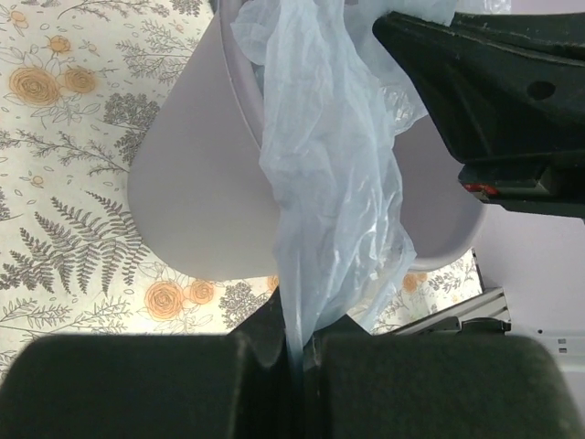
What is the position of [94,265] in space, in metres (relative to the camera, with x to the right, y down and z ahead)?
(-0.184, 0.043, 0.371)

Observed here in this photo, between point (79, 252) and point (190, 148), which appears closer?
point (190, 148)

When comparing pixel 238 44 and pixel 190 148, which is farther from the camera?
pixel 190 148

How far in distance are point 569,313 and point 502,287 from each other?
0.432 feet

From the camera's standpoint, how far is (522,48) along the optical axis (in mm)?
141

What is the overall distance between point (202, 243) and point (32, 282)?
14.8 cm

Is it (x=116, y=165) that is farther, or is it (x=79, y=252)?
(x=116, y=165)

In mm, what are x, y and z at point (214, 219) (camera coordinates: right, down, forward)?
(-57, 0, 294)

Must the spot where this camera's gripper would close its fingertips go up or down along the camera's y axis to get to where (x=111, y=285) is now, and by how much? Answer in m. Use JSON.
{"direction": "down", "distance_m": 0.042}

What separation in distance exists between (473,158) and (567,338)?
1.339 ft

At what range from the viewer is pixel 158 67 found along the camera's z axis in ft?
1.518

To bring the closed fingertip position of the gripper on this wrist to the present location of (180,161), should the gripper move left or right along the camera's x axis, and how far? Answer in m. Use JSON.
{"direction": "left", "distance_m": 0.084}

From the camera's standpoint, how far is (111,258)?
382 mm

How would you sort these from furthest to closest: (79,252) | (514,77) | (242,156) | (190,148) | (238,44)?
1. (79,252)
2. (190,148)
3. (242,156)
4. (238,44)
5. (514,77)

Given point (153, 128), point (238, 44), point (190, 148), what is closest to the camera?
point (238, 44)

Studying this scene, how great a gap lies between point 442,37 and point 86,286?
1.149 ft

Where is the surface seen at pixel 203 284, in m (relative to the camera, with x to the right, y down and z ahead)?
(-0.096, 0.071, 0.430)

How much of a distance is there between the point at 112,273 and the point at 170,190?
0.406 feet

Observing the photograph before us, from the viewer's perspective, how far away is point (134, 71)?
443mm

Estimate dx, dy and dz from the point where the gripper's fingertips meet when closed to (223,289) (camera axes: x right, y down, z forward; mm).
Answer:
(-81, 58, 295)

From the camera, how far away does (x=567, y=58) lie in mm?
132

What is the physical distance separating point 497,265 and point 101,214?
78.6 centimetres

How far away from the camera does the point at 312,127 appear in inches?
4.73

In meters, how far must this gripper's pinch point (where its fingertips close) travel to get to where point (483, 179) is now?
0.095

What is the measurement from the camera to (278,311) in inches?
3.93

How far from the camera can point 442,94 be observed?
0.573ft

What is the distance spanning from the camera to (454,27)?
156 mm
